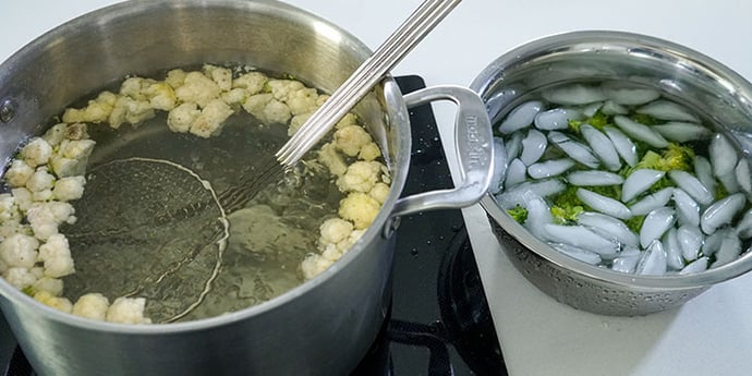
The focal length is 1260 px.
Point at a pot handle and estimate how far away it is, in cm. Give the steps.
Location: (463, 148)
Endpoints: (447, 207), (468, 88)
Size in pixels = √((468 − 447)² + (207 − 88)²) = 121 px
Actual size ≈ 7.5 cm
Distance = focal length × actual size ÷ size in pixels = 1260 × 7.5 ÷ 121 = 78.1 cm
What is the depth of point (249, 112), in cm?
92.9
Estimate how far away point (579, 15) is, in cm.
112.8
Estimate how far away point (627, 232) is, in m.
0.898
